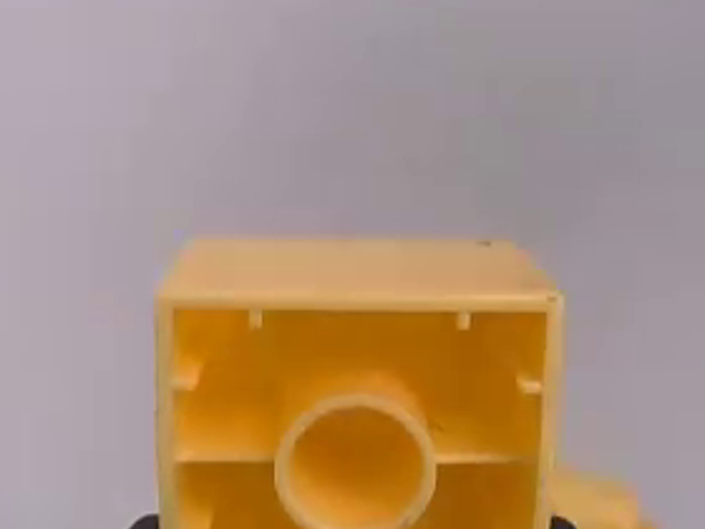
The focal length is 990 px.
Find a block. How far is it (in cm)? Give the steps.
Pixel: (361, 386)
Edge pixels: (162, 526), (547, 526)
Span in pixels = 547 − 162 = 385 px
Real span ≈ 3.1 cm
Distance = focal length × real span ÷ span in pixels = 990 × 3.1 ÷ 385 = 8.0 cm
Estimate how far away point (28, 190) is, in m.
0.30
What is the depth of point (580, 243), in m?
0.33
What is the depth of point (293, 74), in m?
0.34
